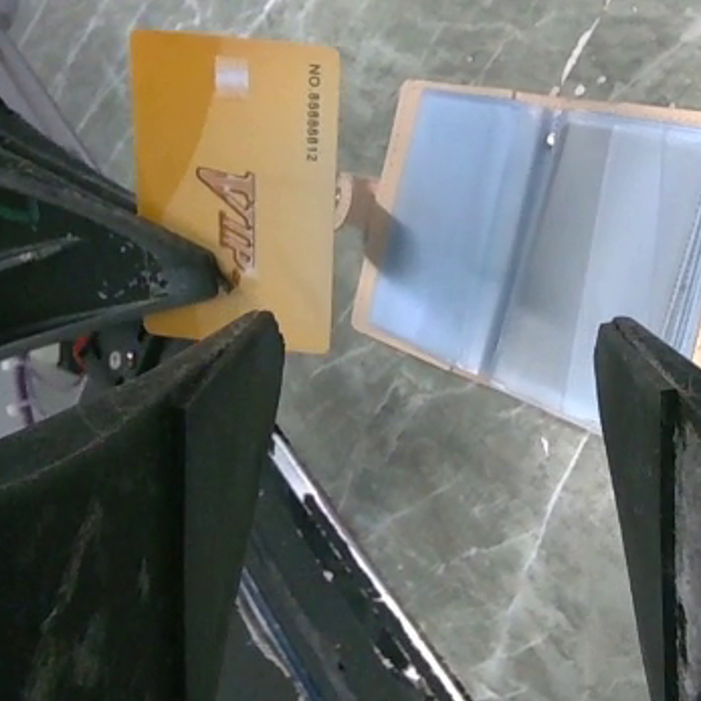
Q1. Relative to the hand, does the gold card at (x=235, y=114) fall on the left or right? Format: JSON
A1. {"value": "left"}

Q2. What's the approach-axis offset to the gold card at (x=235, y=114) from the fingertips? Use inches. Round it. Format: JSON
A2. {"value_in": 3}

